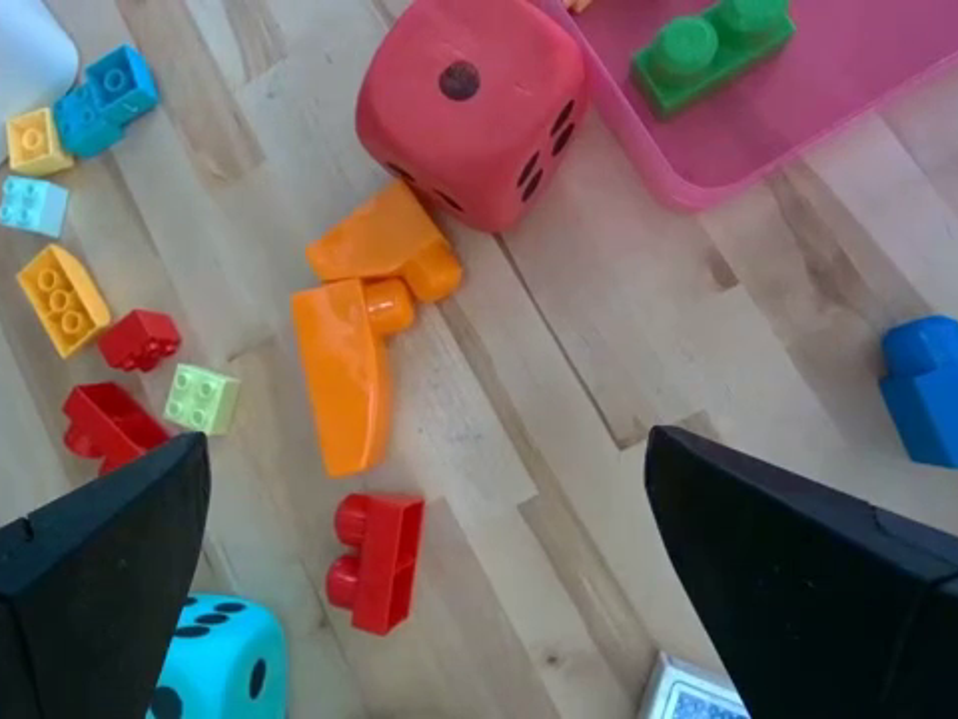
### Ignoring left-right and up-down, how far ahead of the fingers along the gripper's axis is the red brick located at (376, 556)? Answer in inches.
About 6.4 inches, forward only.

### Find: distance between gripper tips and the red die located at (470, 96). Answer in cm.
About 20.2 centimetres straight-line.

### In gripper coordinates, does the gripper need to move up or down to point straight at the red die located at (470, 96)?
To aim directly at the red die located at (470, 96), the end effector must shift, in its own frame, up.

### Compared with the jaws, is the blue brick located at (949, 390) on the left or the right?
Right, that's it.

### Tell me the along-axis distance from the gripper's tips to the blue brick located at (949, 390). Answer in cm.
13.7 centimetres ahead.

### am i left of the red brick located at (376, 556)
No.

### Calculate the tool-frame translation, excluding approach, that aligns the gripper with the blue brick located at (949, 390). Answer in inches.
Go 8.3 inches to the right and 1.8 inches down.

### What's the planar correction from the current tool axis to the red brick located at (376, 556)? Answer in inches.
To line the gripper up with the red brick located at (376, 556) in its own frame, it should move 0.6 inches to the left and 5.6 inches down.

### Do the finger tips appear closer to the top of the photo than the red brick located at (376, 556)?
Yes.

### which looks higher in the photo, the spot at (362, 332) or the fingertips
In the photo, the spot at (362, 332) appears higher than the fingertips.

